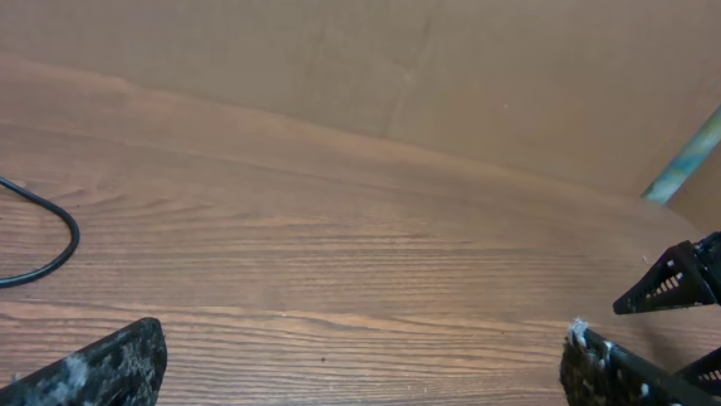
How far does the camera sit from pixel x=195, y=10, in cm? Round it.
50cm

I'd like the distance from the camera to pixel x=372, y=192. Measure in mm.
505mm

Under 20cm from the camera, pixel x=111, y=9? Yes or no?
no

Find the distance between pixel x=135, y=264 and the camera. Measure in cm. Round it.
30cm

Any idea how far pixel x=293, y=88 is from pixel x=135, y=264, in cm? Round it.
36cm

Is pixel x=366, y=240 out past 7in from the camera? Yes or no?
yes

